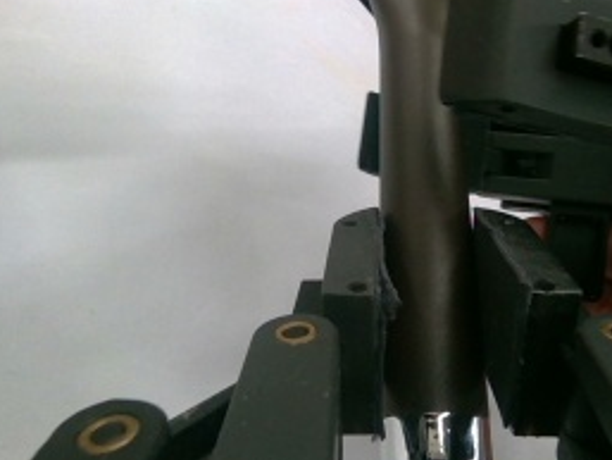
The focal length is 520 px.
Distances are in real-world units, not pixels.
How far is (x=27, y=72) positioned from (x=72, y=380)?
0.12 metres

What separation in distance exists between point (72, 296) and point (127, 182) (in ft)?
0.17

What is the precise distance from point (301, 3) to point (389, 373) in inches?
13.91

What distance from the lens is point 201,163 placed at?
0.717 ft

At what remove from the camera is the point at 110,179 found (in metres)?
0.19

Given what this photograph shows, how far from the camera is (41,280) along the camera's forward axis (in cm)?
15.0

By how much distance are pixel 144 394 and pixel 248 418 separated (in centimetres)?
9.9

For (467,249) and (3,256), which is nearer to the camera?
(467,249)

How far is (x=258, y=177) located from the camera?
23.4cm

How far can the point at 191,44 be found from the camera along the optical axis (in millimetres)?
269

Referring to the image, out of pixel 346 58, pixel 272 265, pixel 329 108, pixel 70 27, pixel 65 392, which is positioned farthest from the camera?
pixel 346 58

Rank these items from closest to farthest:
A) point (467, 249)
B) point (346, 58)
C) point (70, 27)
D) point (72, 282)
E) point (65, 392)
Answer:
point (467, 249), point (65, 392), point (72, 282), point (70, 27), point (346, 58)

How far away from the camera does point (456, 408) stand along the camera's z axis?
0.08 meters

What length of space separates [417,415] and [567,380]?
0.080ft

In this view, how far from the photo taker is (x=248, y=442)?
5.3 centimetres

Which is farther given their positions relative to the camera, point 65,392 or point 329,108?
point 329,108

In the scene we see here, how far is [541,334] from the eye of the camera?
0.224 feet

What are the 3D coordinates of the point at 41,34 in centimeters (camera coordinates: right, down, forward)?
(-9.9, -7.4, 21.3)

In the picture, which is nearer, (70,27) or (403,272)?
(403,272)

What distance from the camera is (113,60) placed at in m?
0.23

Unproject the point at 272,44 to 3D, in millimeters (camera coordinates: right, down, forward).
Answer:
(-19, -112, 320)

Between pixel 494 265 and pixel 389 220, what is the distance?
0.073 feet

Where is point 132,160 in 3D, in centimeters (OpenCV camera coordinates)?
(-6.2, -2.5, 19.7)
